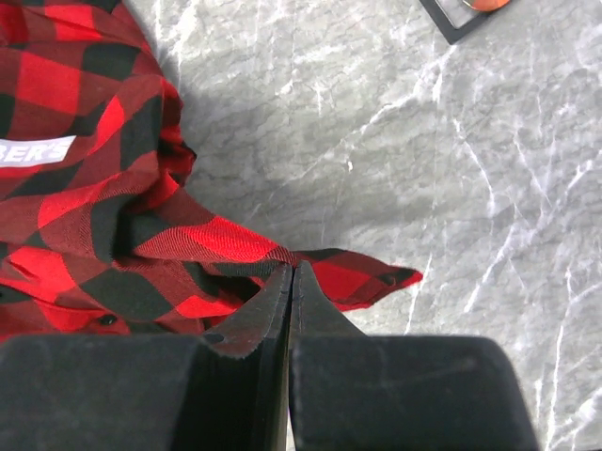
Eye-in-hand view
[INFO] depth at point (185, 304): 19.6 centimeters
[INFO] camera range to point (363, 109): 30.3 centimeters
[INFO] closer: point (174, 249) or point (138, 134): point (174, 249)
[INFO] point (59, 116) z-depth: 29.1 centimeters
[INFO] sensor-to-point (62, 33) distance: 30.2 centimeters
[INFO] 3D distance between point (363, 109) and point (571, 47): 16.3 centimeters
